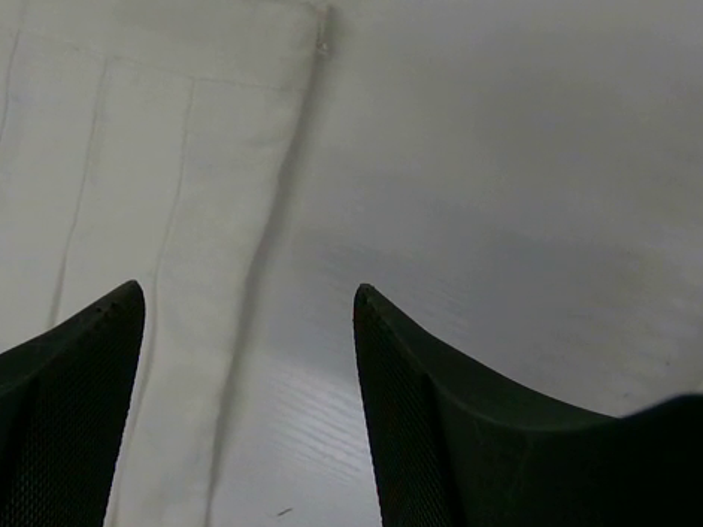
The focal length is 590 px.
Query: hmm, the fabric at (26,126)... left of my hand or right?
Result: left
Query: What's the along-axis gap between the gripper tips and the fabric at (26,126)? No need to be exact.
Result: 4 inches
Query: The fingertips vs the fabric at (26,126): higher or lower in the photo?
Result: lower
